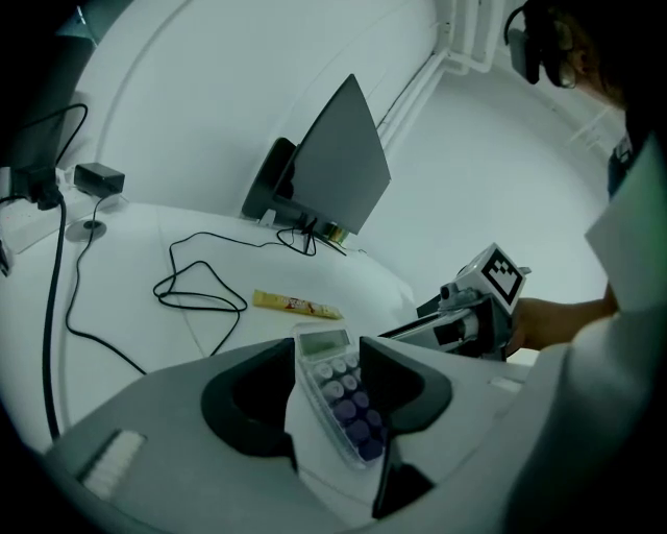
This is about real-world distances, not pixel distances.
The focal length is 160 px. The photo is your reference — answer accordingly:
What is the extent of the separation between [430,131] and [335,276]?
1408 mm

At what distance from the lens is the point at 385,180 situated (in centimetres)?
72.0

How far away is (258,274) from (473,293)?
31.2 centimetres

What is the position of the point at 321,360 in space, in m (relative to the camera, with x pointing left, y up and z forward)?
(0.011, -0.096, 0.146)

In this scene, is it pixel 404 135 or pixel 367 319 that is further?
pixel 404 135

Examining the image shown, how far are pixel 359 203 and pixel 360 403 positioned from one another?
685 millimetres

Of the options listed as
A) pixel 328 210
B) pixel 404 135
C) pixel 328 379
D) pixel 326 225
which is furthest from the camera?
pixel 404 135

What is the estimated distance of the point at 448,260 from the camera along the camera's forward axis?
38.81 inches

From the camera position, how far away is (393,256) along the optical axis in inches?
44.96

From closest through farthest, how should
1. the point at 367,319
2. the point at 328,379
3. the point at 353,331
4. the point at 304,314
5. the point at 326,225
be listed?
the point at 328,379 → the point at 304,314 → the point at 353,331 → the point at 367,319 → the point at 326,225

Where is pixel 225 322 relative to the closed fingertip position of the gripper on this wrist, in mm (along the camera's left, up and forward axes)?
(121, -7, 33)

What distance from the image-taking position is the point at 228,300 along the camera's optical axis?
0.17m

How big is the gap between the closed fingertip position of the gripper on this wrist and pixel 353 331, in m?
0.16

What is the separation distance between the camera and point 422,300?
1059mm

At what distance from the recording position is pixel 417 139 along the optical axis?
93.6 cm

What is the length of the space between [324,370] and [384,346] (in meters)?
0.09

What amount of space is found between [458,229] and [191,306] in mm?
1359

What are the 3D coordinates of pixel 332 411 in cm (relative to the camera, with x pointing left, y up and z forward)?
(-0.1, -12.3, 10.4)

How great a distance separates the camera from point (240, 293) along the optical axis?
19.0 centimetres

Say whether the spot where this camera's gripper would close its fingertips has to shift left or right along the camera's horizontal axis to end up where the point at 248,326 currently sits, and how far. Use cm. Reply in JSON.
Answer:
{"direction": "left", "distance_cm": 10.1}

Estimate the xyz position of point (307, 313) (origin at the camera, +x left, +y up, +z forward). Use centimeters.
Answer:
(3.6, -7.1, 22.8)

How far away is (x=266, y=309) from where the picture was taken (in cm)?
19.5

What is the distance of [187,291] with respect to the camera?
0.454 ft

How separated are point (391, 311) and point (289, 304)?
0.34 m

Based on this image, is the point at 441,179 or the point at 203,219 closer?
the point at 203,219

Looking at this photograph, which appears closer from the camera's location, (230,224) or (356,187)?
(230,224)

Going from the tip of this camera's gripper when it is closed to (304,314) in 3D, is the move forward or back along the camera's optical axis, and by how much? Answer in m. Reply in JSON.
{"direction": "forward", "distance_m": 0.118}
